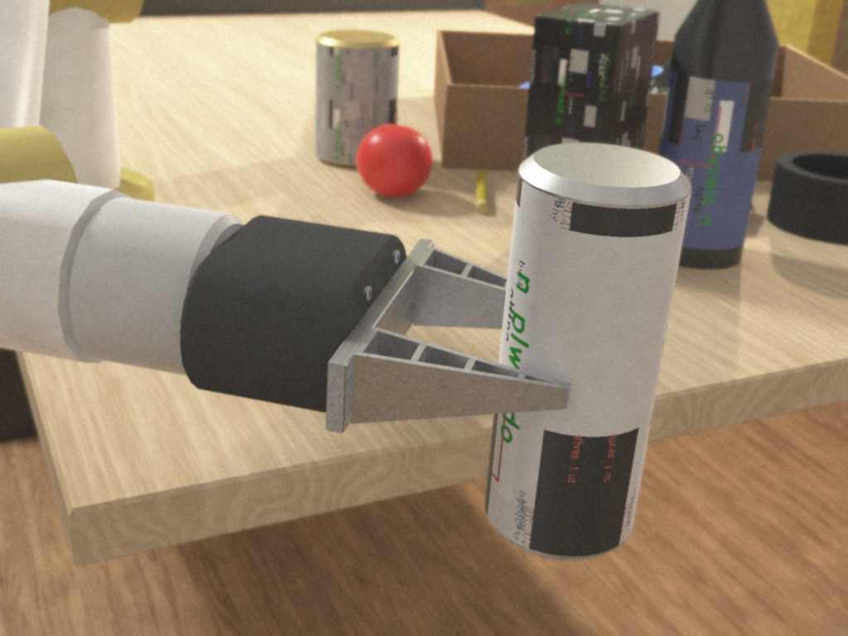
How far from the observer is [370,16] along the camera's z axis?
1.77 meters

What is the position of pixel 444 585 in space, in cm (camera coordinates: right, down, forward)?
(2.9, 37.9, 154.1)

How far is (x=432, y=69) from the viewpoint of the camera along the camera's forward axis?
4.580ft

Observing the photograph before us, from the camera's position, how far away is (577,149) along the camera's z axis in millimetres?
347

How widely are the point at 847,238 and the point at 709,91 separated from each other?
0.638 feet

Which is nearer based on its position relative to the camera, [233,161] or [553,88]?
[553,88]

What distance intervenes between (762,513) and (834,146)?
92.1 cm

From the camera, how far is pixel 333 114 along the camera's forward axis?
3.094ft

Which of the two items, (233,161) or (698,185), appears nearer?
(698,185)

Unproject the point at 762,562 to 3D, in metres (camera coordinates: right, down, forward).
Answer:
(0.506, 0.366, 1.625)

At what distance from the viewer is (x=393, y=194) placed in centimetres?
87.6

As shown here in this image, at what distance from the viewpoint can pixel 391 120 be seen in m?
0.96

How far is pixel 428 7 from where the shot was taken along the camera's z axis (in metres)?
1.86

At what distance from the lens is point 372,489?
1.734ft

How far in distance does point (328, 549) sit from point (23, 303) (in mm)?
1281

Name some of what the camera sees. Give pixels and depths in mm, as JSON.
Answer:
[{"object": "can", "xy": [353, 91], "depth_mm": 930}]

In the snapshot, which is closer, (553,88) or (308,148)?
(553,88)

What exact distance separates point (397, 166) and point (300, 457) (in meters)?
0.39
